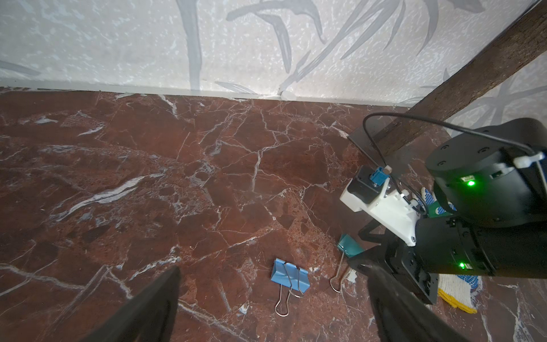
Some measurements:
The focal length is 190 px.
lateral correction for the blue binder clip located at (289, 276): right
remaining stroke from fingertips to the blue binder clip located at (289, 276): 4.3 in
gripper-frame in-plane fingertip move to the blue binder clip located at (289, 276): right: 0.9 in, down: 5.8 in
